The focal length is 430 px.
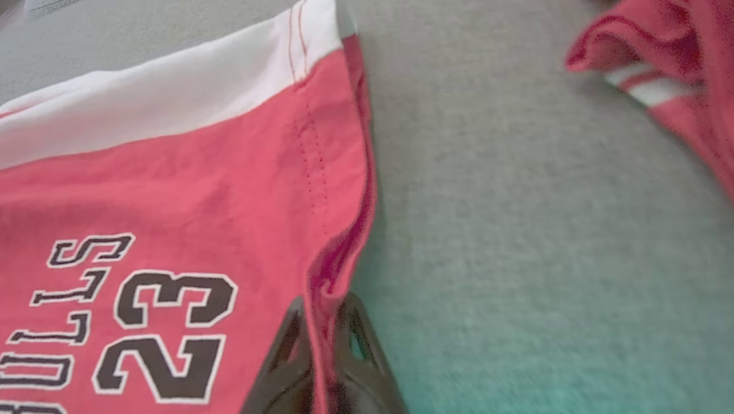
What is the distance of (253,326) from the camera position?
97 millimetres

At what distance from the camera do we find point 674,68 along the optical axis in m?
0.116

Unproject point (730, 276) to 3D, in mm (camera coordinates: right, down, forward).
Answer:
(76, 15, 94)

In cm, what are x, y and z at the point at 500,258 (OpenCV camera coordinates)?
(3.2, 1.2, 10.5)

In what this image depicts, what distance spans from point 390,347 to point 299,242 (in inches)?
1.38

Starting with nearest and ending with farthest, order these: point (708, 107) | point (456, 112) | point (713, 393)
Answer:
point (713, 393) → point (708, 107) → point (456, 112)

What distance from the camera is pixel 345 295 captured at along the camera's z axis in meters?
0.093

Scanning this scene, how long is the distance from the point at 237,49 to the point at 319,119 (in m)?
0.045

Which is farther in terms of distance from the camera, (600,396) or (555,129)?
(555,129)

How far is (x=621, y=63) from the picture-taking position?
12.7 cm

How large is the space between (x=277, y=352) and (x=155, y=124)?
0.105m

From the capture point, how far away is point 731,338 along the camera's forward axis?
3.44 inches

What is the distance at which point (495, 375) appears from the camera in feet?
0.295

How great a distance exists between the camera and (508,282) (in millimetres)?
101

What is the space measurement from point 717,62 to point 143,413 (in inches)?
5.82

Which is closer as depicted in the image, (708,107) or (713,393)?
(713,393)

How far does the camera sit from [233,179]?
12.9 centimetres

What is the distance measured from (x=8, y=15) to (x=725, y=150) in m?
2.358

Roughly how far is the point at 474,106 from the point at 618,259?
0.060 m

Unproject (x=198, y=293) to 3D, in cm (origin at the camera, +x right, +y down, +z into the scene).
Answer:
(-4.4, 2.2, 10.5)

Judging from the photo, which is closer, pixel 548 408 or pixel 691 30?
pixel 548 408

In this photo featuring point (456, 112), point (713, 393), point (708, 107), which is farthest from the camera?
point (456, 112)

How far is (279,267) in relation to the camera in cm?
10.7
